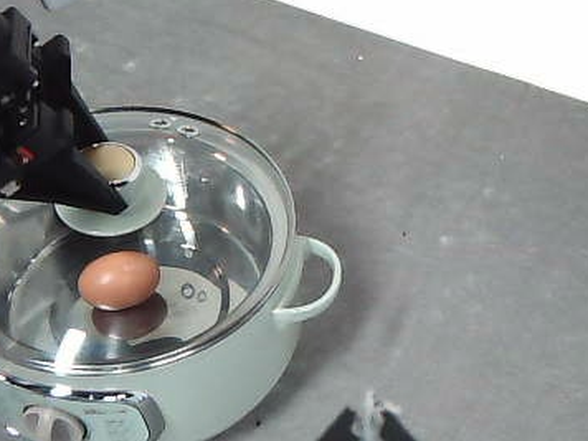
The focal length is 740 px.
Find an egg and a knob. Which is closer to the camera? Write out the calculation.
Egg: at (119, 279), depth ≈ 54.9 cm
Knob: at (50, 425), depth ≈ 45.9 cm
Depths: 45.9 < 54.9
Closer: knob
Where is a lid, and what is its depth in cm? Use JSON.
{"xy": [9, 263], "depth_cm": 54.4}
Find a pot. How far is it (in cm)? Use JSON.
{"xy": [149, 379], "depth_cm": 45.4}
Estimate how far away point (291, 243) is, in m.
0.514
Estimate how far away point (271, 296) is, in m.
0.491
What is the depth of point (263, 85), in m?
0.818
